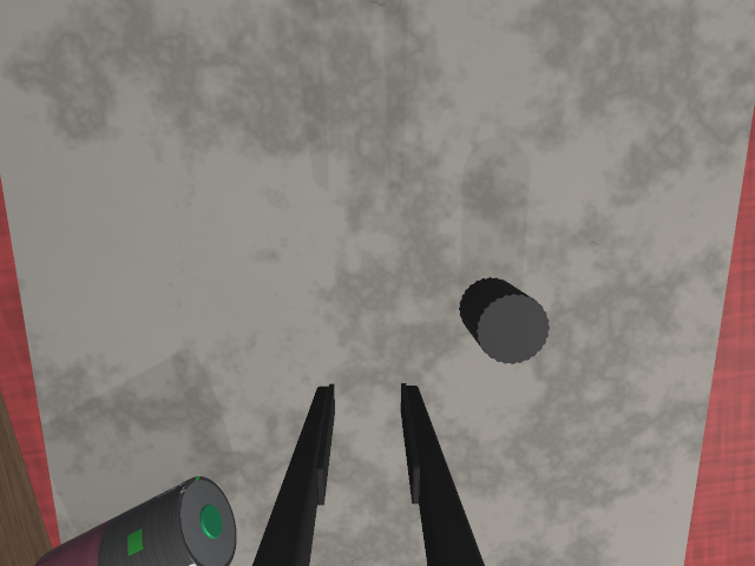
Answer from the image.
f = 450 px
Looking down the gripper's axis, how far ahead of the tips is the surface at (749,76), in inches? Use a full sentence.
To be level with the surface at (749,76), the gripper must still advance 2 in.
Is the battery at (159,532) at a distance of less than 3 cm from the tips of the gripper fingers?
no
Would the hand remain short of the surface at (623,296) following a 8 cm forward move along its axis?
no
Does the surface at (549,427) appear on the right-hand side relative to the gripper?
yes
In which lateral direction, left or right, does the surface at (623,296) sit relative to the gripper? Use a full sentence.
To bring the tool in line with the surface at (623,296), nudge it right.
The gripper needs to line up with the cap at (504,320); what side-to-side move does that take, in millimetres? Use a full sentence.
The side offset from the fingertips to the cap at (504,320) works out to 41 mm right.
